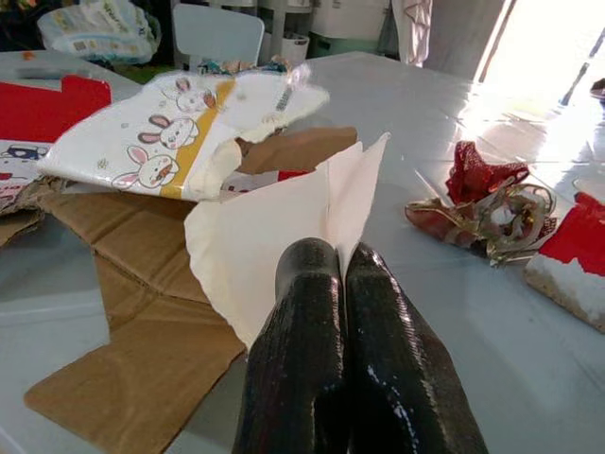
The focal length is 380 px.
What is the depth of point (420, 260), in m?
0.201
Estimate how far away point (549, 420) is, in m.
0.131
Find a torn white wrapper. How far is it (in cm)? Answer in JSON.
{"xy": [238, 235], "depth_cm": 13.4}
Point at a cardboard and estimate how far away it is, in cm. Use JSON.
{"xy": [129, 394], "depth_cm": 10.4}
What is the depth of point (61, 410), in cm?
10.1
